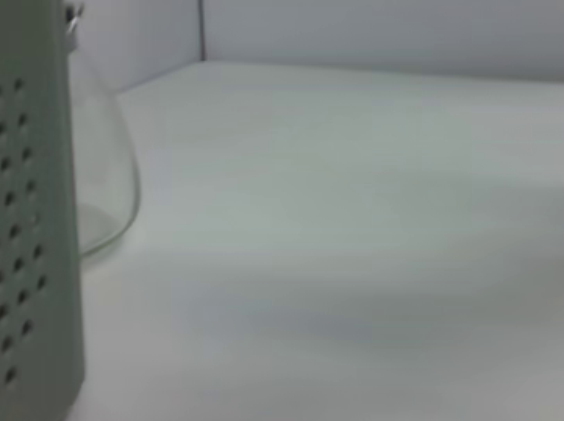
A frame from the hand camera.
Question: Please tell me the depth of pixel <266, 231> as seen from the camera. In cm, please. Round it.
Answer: 48 centimetres

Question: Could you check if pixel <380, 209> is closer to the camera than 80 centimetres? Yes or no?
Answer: yes

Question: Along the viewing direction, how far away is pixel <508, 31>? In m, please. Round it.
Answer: 0.80 metres

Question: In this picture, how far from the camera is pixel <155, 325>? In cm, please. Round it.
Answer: 39 centimetres

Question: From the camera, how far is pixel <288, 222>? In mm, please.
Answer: 495 millimetres

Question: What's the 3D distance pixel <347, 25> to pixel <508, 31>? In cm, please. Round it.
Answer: 14 centimetres

